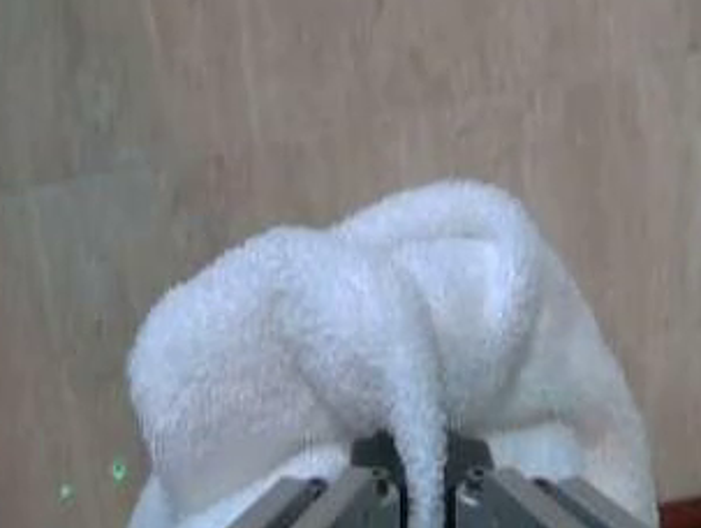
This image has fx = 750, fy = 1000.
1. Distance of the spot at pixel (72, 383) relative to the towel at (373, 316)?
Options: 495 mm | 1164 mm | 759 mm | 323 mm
323 mm
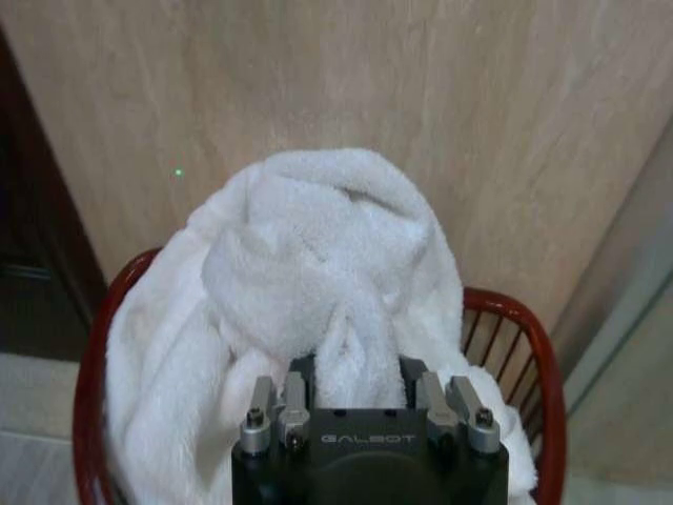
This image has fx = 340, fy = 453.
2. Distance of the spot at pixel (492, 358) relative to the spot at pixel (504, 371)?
19 mm
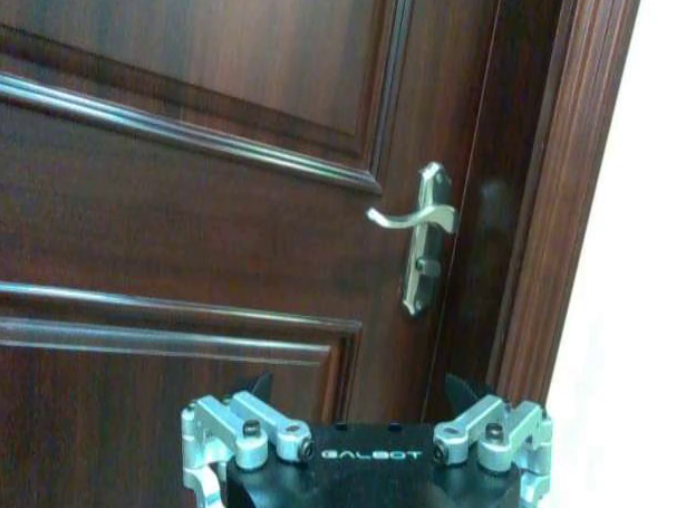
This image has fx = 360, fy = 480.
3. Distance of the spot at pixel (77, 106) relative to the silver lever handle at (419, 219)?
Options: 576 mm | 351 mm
351 mm
